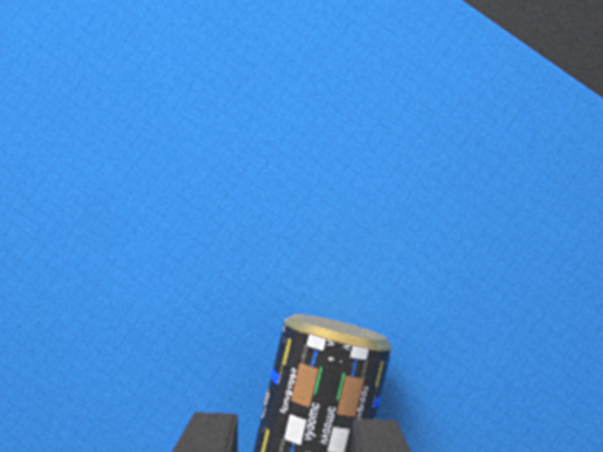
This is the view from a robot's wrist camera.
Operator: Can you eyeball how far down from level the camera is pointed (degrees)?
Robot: 86°
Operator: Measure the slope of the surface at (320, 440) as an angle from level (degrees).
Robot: 5°
